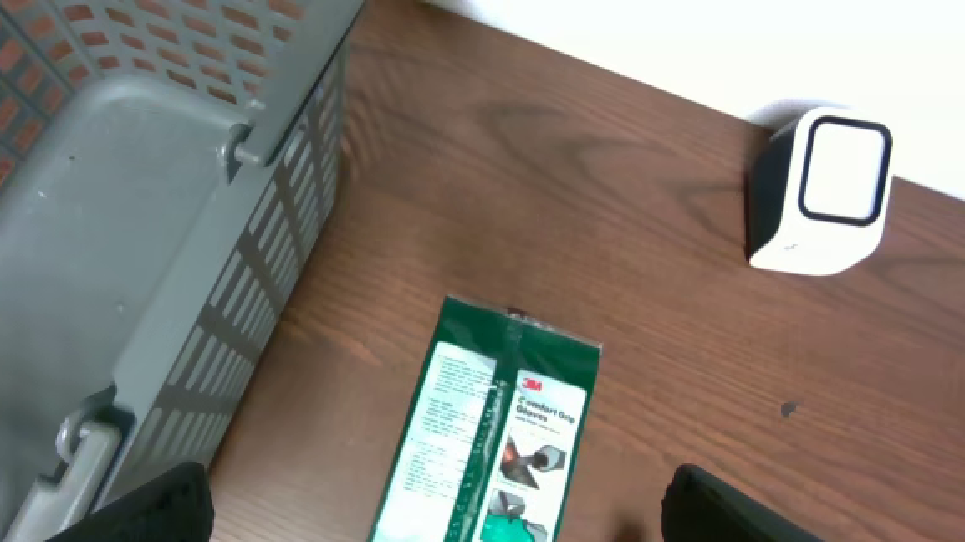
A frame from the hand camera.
how far do the fingers have to go forward to get to the green packet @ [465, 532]
In inches, please. Tell me briefly.
Answer: 8.5 in.
what correction lines the end effector up with the green packet? horizontal and vertical
In inches, please. Answer in a sentence.
Answer: Shift 0.9 in to the right and 10.2 in down.
